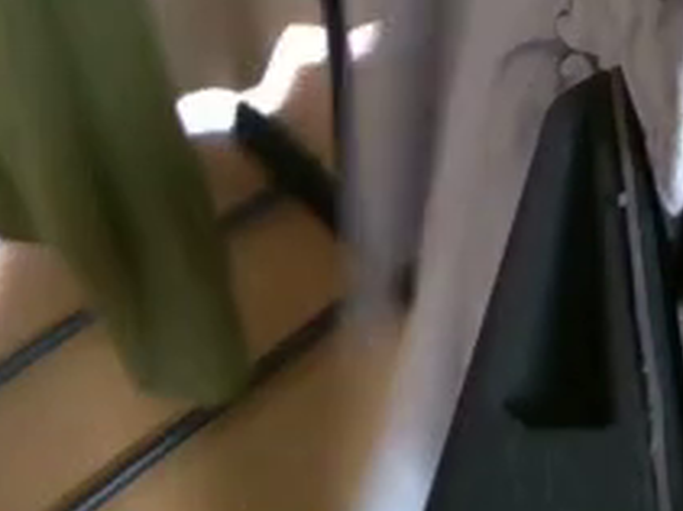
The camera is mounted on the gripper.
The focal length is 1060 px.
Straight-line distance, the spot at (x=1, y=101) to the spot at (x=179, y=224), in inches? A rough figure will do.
About 5 in.

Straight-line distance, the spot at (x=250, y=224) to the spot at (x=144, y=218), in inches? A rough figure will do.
About 24 in.

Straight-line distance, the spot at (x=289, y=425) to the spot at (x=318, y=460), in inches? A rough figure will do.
About 2 in.

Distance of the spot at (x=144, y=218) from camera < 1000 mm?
Yes.

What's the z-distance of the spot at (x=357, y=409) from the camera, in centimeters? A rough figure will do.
About 107 cm.

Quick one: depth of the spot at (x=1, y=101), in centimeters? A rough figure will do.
About 47 cm.

